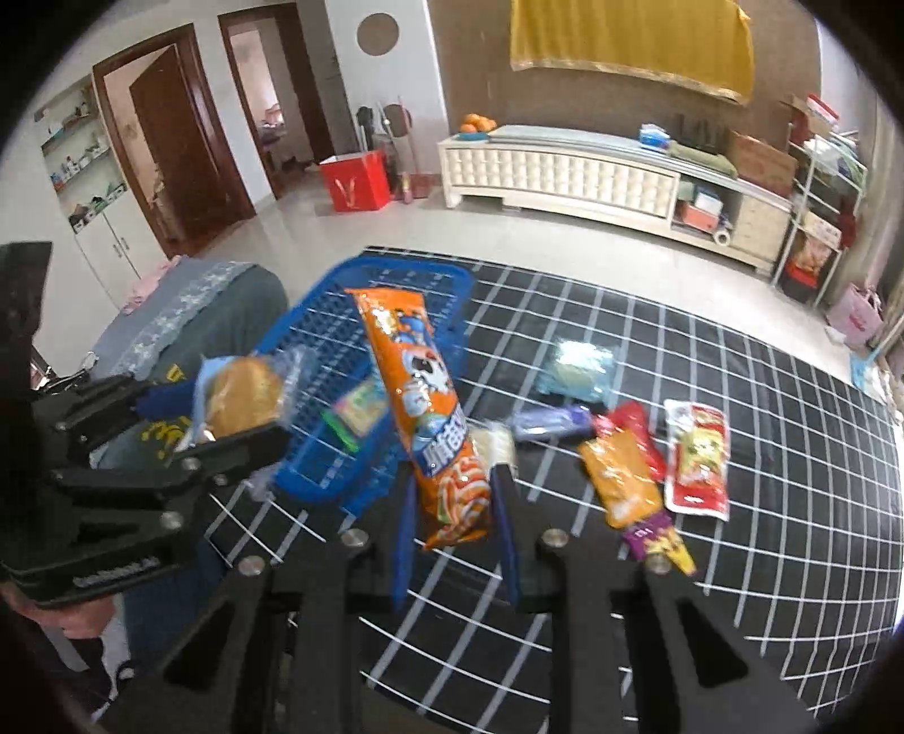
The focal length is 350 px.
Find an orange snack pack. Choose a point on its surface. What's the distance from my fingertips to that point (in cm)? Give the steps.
Where the fingertips would meet: pixel (456, 479), depth ≈ 12.9 cm
Orange snack pack: pixel (428, 414), depth ≈ 11.1 cm
Forward = object depth − fingertip depth = 11.1 − 12.9 = -1.8 cm
Right of the fingertips ≈ -0.9 cm
Down from the fingertips ≈ -2.7 cm
Total distance = √(forward² + right² + down²) = √((-1.8)² + (-0.9)² + (-2.7)²) = 3.4 cm
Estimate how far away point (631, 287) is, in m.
1.14
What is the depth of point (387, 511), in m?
0.09
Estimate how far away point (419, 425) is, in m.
0.11
